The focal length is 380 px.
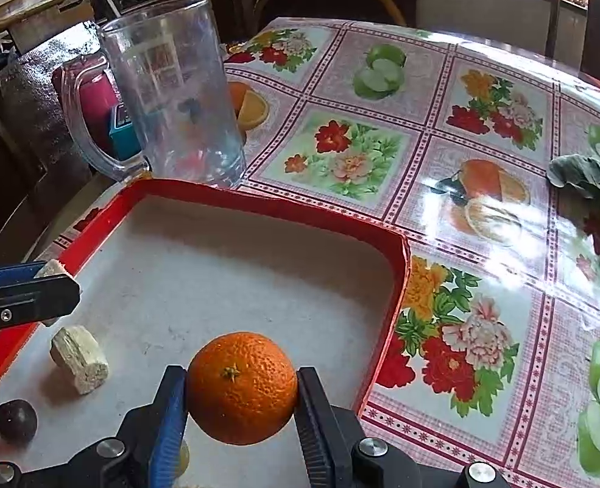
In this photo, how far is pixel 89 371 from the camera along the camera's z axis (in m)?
0.170

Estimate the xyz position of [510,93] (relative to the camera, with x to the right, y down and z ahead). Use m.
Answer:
(0.219, -0.155, 0.319)

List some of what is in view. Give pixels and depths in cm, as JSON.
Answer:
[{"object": "orange", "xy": [242, 388], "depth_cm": 9.8}, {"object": "dark fruit", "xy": [16, 422], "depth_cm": 14.3}]

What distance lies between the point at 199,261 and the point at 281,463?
0.453ft

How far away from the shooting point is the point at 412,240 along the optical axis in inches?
9.68

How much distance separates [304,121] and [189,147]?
0.127 m

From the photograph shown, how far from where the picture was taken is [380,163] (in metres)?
0.301

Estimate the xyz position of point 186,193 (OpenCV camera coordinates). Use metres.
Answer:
(-0.081, -0.037, 0.260)

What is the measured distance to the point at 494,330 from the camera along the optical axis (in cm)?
19.4

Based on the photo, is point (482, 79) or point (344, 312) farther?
point (482, 79)

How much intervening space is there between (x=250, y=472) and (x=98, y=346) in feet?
0.362

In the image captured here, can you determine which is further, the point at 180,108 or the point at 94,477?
the point at 180,108

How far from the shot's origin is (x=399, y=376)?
0.182 m

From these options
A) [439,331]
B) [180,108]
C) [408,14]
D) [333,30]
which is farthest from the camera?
[408,14]

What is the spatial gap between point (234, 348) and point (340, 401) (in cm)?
8.8

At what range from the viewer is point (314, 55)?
373 millimetres

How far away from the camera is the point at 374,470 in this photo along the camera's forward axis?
70mm

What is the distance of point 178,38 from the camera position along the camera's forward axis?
0.204 metres
